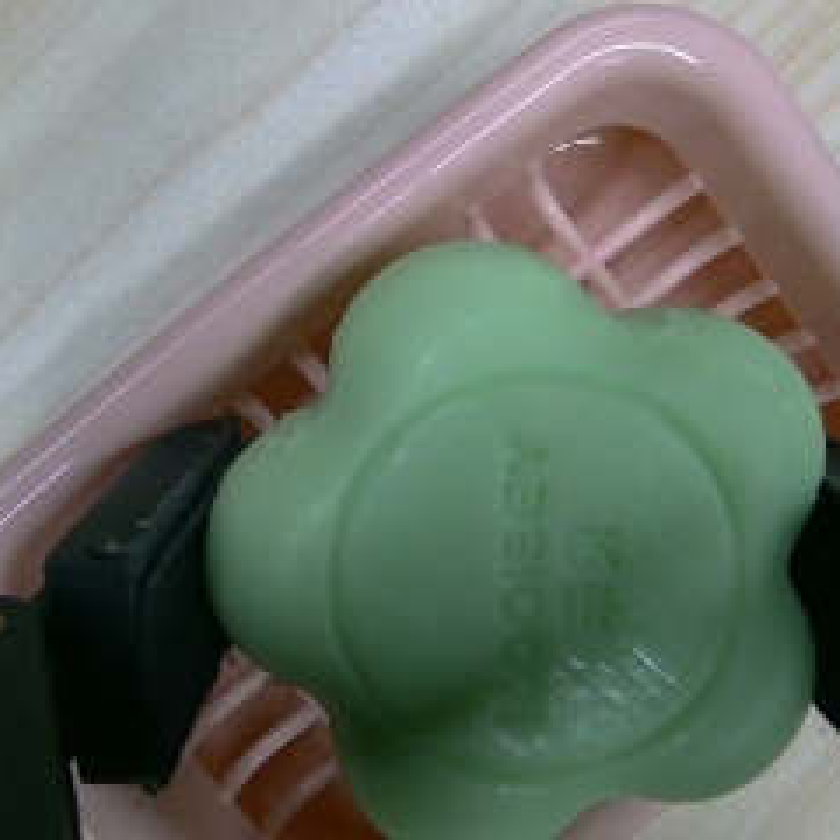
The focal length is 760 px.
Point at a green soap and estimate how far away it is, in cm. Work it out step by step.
Position in the image: (502, 533)
Edges: (212, 529), (785, 557)
Size in the image = sqrt((785 - 212)^2 + (557 - 529)^2) = 574 px
True size: about 5.3 cm
Depth = focal length * true size / size in the image = 760 * 5.3 / 574 = 7.0 cm
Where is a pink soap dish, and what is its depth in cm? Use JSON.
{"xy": [631, 155], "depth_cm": 11.0}
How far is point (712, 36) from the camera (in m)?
0.089
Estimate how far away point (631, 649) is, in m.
0.068
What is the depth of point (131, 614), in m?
0.064
